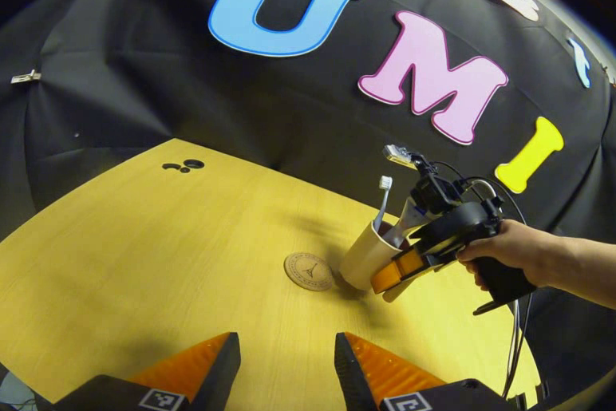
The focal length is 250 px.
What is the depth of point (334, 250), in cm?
49.0
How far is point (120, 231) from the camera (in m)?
0.326
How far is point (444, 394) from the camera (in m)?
0.066
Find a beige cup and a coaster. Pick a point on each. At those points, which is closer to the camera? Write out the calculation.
Beige cup: pixel (369, 255), depth ≈ 34.6 cm
Coaster: pixel (306, 267), depth ≈ 41.8 cm
Depths: 34.6 < 41.8
Closer: beige cup
